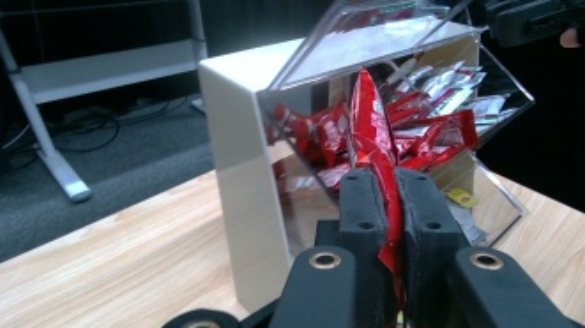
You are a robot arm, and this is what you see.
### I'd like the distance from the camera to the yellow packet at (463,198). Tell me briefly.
Roughly 434 mm.

